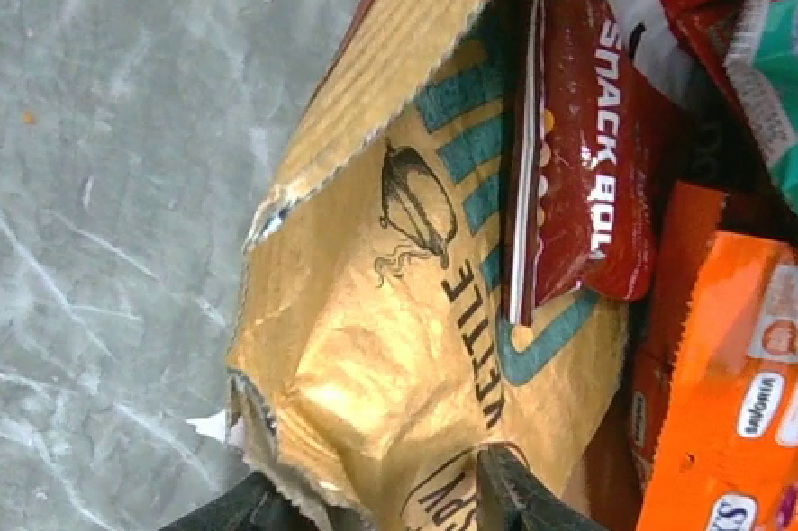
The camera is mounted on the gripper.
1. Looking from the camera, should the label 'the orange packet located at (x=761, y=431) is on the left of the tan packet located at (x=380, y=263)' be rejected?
yes
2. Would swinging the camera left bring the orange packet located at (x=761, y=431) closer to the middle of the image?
no
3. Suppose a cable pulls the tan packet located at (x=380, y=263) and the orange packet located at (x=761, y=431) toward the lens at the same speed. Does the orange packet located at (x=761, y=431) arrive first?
no
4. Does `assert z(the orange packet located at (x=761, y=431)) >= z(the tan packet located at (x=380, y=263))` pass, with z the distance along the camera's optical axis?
yes
